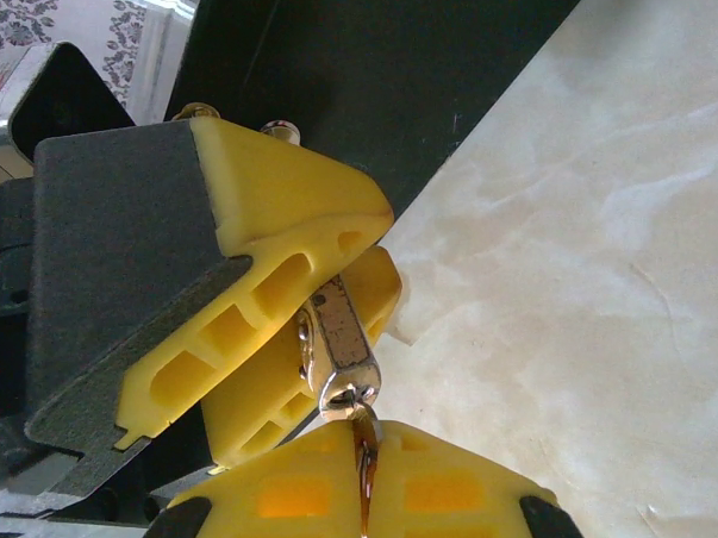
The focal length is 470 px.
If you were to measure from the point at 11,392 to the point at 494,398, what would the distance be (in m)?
0.107

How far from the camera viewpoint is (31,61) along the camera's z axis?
129 mm

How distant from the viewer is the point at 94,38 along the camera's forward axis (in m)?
0.648

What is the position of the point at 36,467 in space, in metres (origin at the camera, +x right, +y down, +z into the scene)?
(-0.047, 0.029, 0.068)

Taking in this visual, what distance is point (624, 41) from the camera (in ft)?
0.349

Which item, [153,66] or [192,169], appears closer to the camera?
[192,169]

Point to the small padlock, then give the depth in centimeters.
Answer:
[338, 331], 8.6 centimeters

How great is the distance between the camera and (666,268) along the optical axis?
0.093 metres

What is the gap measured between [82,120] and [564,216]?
14.0cm

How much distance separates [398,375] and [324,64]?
10.3 cm

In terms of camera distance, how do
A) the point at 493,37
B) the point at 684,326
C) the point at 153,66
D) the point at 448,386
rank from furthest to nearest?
the point at 153,66
the point at 448,386
the point at 493,37
the point at 684,326

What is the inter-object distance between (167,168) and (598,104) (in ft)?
0.321

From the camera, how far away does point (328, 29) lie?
101mm

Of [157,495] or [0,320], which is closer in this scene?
[0,320]

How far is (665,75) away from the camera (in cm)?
9.8

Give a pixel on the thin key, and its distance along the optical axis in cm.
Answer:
(364,446), 8.0 cm

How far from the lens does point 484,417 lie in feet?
0.417

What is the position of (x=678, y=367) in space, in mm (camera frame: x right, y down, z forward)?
(61, 19, 89)

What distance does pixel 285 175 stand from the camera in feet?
0.280
